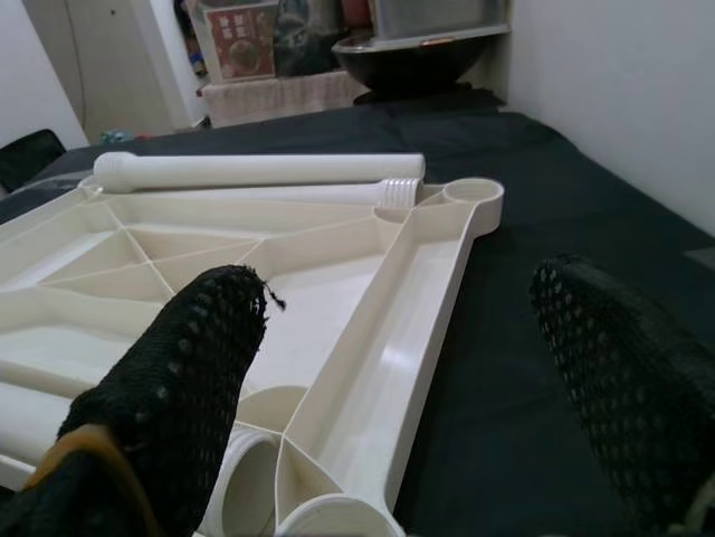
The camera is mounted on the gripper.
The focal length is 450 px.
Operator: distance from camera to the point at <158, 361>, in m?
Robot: Approximately 0.064 meters.
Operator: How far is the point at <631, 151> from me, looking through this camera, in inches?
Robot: About 17.5 inches.
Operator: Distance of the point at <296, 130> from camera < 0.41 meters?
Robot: No
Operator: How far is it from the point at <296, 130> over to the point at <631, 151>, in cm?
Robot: 51.3 centimeters or so.
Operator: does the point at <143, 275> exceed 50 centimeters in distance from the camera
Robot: No
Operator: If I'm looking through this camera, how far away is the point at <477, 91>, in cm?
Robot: 80.9 centimeters or so.
